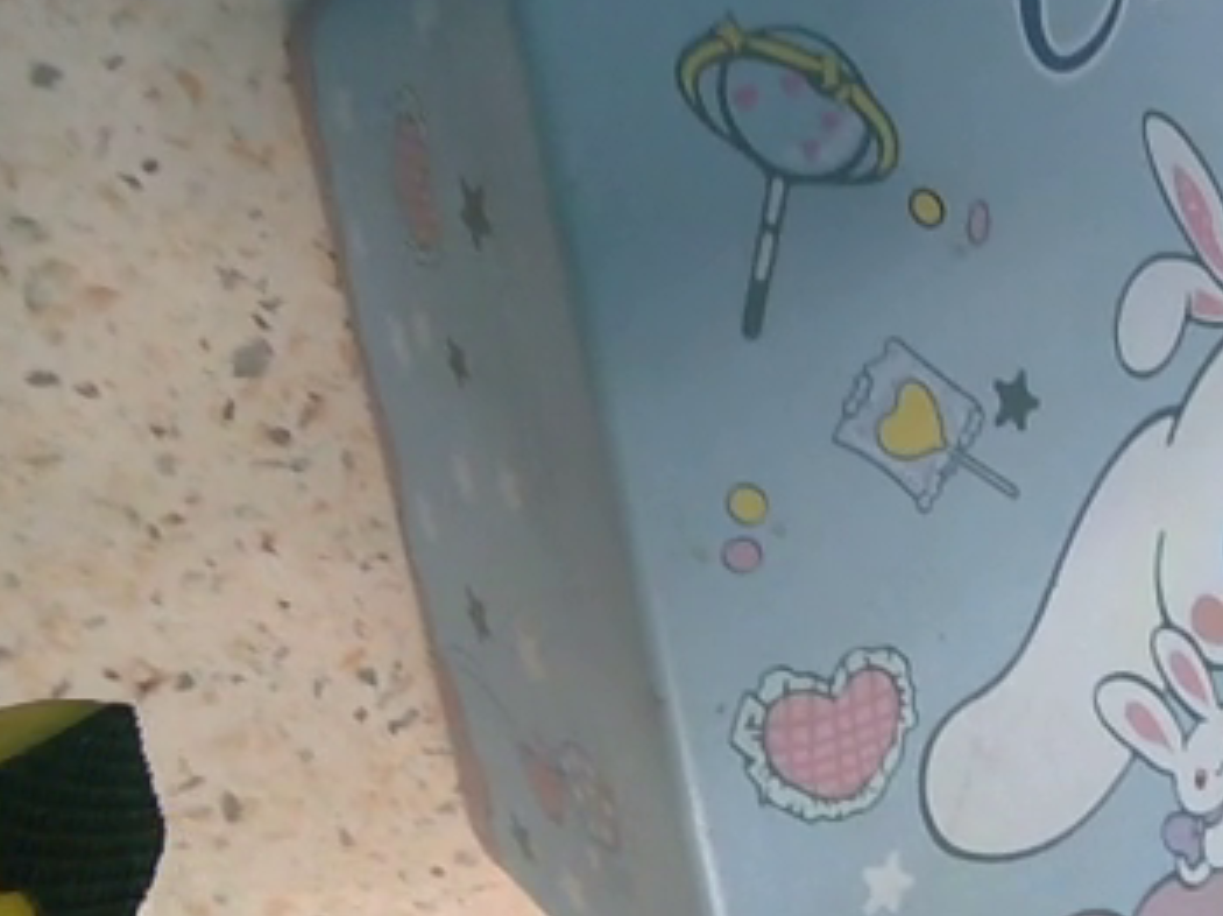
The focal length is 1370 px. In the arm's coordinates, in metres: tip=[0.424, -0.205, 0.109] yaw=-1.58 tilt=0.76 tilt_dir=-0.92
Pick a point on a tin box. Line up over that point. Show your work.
Tin box: at (725, 491)
Going straight down, the gripper lands at: (596, 660)
Offset right in the picture ≈ 0.008 m
Offset up in the picture ≈ 0.016 m
Picture right, in the arm's axes = (cos(yaw), sin(yaw)) = (cos(-1.58), sin(-1.58)) = (-0.009, -1.000)
Picture up, in the arm's axes = (-sin(yaw), cos(yaw)) = (1.000, -0.009)
Move = offset right * picture right + offset up * picture up = 0.008 * (-0.009, -1.000) + 0.016 * (1.000, -0.009) = (0.016, -0.008) m
Goal = tip + move = (0.424, -0.205) + (0.016, -0.008) = (0.440, -0.213) m
Distance to move = sqrt(0.016^2 + (-0.008)^2) = 0.018 m
Already lined up (within 0.02 m)? 0.018 < 0.02, so yes
